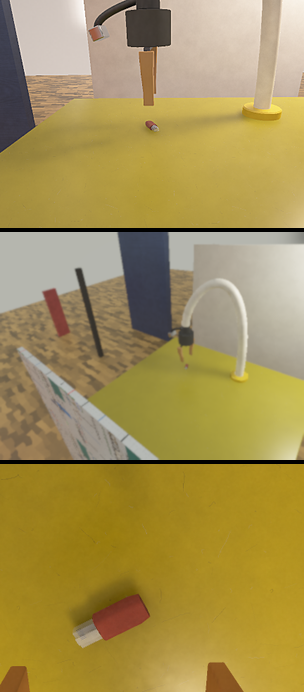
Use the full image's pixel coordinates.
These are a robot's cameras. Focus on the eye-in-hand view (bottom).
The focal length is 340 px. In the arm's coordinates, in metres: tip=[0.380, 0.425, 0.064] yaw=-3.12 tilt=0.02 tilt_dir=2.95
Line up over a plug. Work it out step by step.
Plug: pixel (112, 621)
Going straight down, the gripper lands at: (113, 622)
Error right in the image ≈ 0.000 m
Error up in the image ≈ 0.001 m
Image right, in the arm's axes = (cos(yaw), sin(yaw)) = (cos(-3.12), sin(-3.12)) = (-1.000, -0.022)
Image up, in the arm's axes = (-sin(yaw), cos(yaw)) = (0.022, -1.000)
Move = error right * image right + error up * image up = 0.000 * (-1.000, -0.022) + 0.001 * (0.022, -1.000) = (0.000, -0.001) m
New position = tip + move = (0.380, 0.425) + (0.000, -0.001) = (0.380, 0.424) m
Length of the move = sqrt(0.000^2 + (-0.001)^2) = 0.001 m
Lined up to begin with (within 0.02 m)? 0.001 < 0.02, so yes
